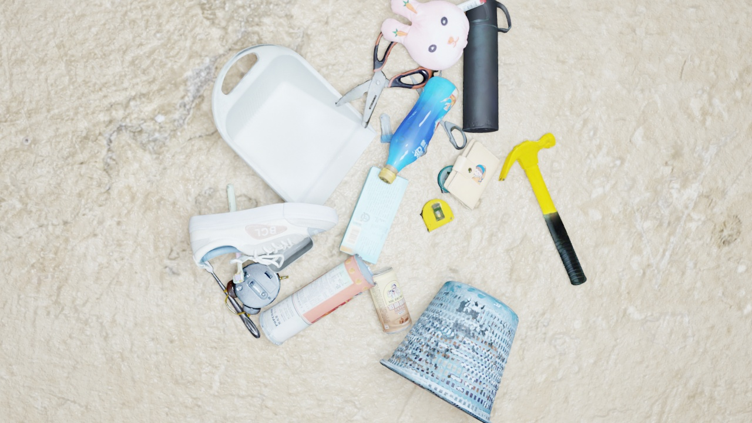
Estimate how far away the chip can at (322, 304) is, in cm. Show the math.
Opposite edges: (263, 333), (368, 266)
True size across the line of sight ~ 22.6 cm
Size in the image = sqrt((368 - 263)**2 + (333 - 266)**2) = 125 px
Focal length ~ 540 px
Depth = focal length * true size / size in the image = 540 * 22.6 / 125 = 97.6 cm
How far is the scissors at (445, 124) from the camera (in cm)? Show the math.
Opposite edges: (421, 87), (462, 149)
True size across the line of sight ~ 14.3 cm
Size in the image = sqrt((462 - 421)**2 + (149 - 87)**2) = 74 px
Depth = focal length * true size / size in the image = 540 * 14.3 / 74 = 104.4 cm
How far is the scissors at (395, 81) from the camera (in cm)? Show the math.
Opposite edges: (392, 41), (343, 104)
True size across the line of sight ~ 14.9 cm
Size in the image = sqrt((392 - 343)**2 + (104 - 41)**2) = 80 px
Depth = focal length * true size / size in the image = 540 * 14.9 / 80 = 100.6 cm
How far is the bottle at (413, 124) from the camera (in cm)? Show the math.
Opposite edges: (450, 81), (383, 181)
True size across the line of sight ~ 22.0 cm
Size in the image = sqrt((450 - 383)**2 + (181 - 81)**2) = 120 px
Depth = focal length * true size / size in the image = 540 * 22.0 / 120 = 99.0 cm
